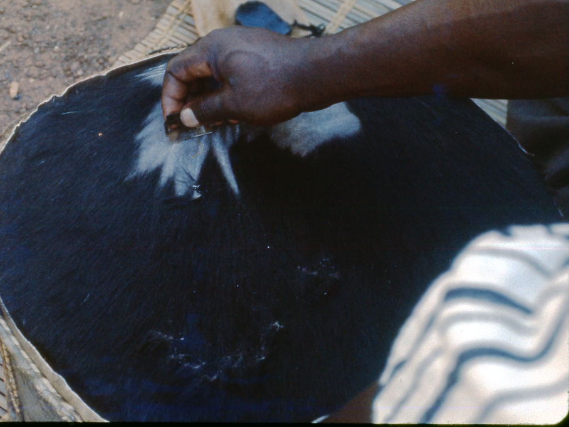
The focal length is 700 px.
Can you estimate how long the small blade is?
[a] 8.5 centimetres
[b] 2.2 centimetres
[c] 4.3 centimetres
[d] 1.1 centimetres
[c]
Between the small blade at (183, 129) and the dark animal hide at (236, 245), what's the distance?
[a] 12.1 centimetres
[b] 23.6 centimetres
[a]
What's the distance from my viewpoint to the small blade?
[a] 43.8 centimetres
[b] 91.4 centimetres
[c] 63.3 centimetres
[c]
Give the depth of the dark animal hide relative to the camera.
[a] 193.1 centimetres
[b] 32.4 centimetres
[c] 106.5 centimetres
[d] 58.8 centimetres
[d]
